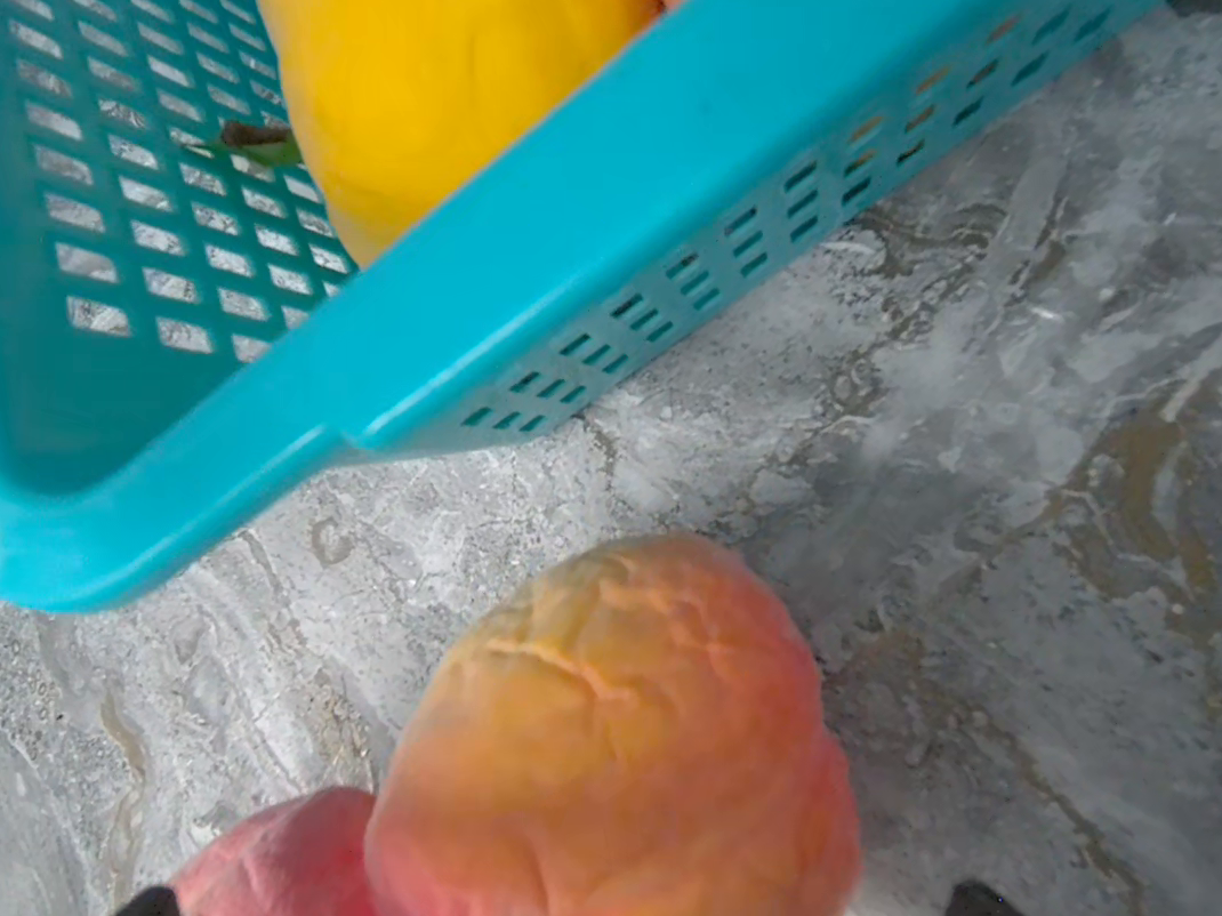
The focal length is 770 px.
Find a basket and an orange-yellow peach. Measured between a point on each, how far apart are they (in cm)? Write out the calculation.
Basket: pixel (158, 350), depth ≈ 12.4 cm
Orange-yellow peach: pixel (614, 840), depth ≈ 9.5 cm
Gap across the image ≈ 9.5 cm
Depth gap = 12.4 − 9.5 = 2.9 cm
Straight-line distance = √(gap across the image² + depth gap²) = √(9.5² + 2.9²) = 9.9 cm
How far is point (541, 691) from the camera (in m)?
0.10
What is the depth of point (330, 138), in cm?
12.6
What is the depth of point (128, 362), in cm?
11.9
